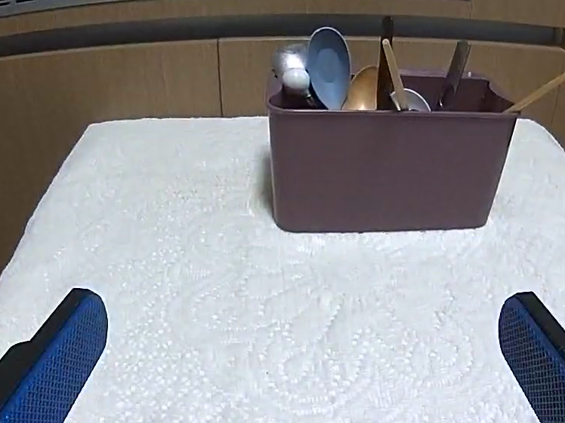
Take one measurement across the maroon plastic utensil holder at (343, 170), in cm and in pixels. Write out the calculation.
Actual size ≈ 17.2 cm
Edge pixels: (270, 157), (507, 150)
Size in the image = √((507 − 270)² + (157 − 150)²) = 237 px
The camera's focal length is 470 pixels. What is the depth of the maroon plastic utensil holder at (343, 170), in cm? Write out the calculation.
Distance = focal length × actual size / size in the image = 470 × 17.2 / 237 = 34.1 cm
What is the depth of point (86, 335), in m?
0.096
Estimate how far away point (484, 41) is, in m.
0.508
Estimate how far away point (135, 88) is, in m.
0.507
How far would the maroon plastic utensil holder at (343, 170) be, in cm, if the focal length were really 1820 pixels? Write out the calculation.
Distance = focal length × actual size / size in the image = 1820 × 17.2 / 237 = 132.1 cm
